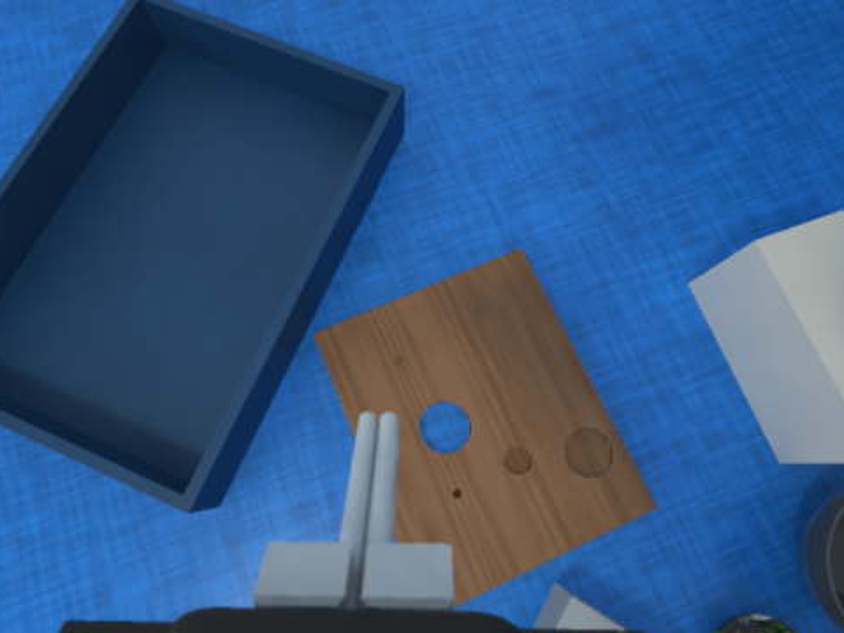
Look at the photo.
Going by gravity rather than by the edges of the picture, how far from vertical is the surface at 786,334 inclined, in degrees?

Roughly 0 deg

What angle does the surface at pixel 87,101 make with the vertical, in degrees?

Roughly 0 deg

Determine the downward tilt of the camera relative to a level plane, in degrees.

Roughly 75 deg

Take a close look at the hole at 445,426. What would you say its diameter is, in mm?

Roughly 35 mm

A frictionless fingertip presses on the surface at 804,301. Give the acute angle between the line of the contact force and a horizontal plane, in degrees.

Roughly 90 deg

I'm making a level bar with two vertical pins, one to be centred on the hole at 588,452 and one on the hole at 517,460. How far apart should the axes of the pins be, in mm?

Roughly 48 mm

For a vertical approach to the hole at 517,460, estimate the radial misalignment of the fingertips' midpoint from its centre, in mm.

Roughly 82 mm

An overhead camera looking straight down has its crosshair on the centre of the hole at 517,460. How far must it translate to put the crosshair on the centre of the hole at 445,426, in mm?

Roughly 53 mm

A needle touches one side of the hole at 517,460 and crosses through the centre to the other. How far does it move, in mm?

Roughly 19 mm

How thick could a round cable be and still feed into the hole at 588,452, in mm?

Roughly 33 mm

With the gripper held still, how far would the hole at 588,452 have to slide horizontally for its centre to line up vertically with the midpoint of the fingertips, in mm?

Roughly 130 mm

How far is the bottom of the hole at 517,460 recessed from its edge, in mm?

Roughly 6 mm

